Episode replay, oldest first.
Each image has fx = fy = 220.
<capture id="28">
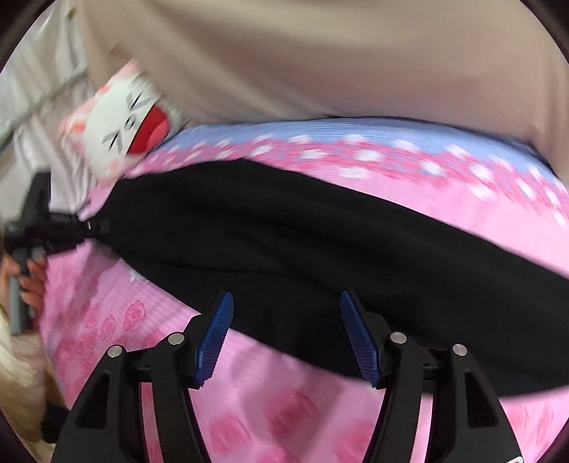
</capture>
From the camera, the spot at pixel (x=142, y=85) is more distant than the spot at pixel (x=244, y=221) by 0.243 m.
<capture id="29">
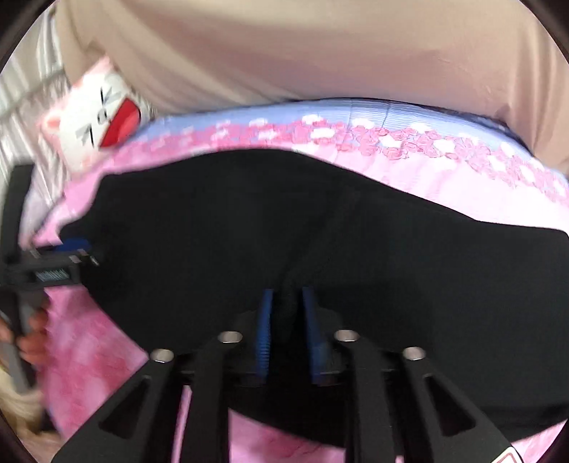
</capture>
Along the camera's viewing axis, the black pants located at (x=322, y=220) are 0.175 m out.
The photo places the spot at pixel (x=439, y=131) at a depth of 0.276 m.
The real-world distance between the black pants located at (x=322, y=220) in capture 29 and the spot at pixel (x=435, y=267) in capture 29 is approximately 0.095 m.
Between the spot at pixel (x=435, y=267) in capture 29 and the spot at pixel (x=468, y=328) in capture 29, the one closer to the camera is the spot at pixel (x=468, y=328) in capture 29.
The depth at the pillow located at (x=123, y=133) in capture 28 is 0.488 m.
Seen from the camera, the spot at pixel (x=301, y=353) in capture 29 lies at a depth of 0.112 m.
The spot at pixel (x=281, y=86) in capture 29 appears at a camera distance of 0.378 m.
